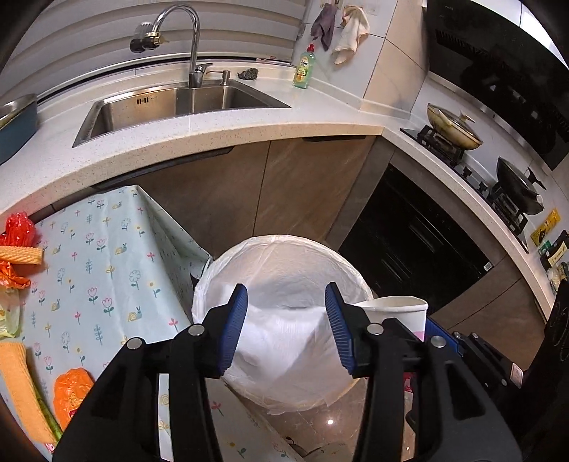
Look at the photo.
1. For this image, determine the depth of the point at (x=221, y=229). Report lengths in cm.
60.8 centimeters
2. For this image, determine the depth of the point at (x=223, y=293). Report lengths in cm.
31.2 centimeters
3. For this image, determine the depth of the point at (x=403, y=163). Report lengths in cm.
71.6 centimeters
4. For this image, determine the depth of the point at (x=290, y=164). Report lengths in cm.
59.2 centimeters
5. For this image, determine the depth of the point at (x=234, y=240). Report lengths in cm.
69.1 centimeters
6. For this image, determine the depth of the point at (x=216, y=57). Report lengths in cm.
69.6 centimeters
